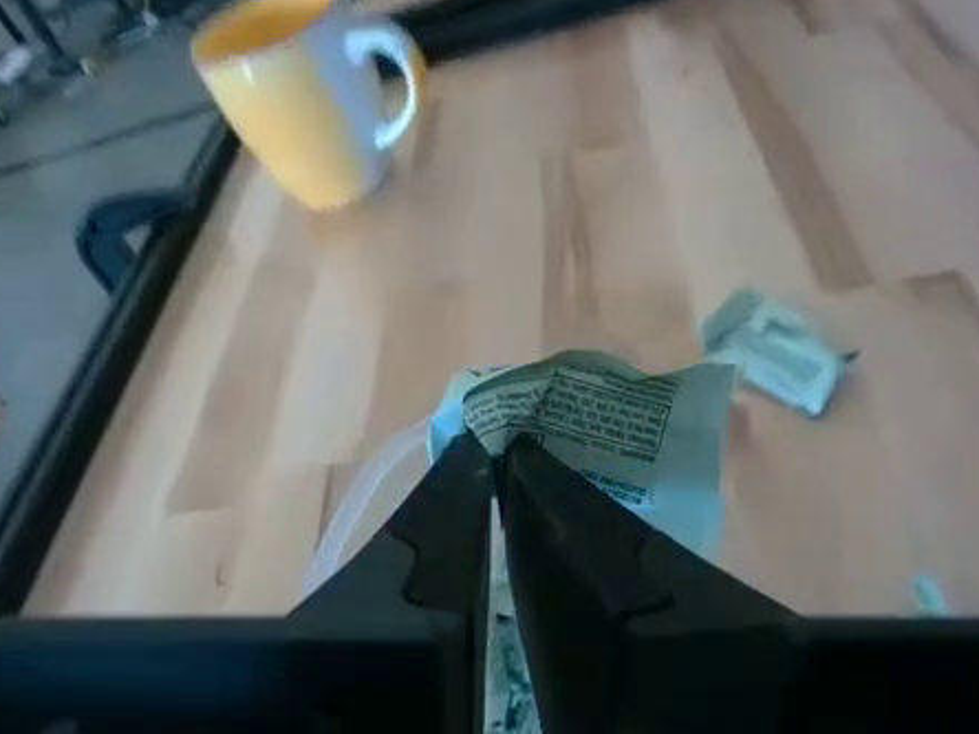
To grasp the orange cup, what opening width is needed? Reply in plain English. Somewhere near 4.6 inches.
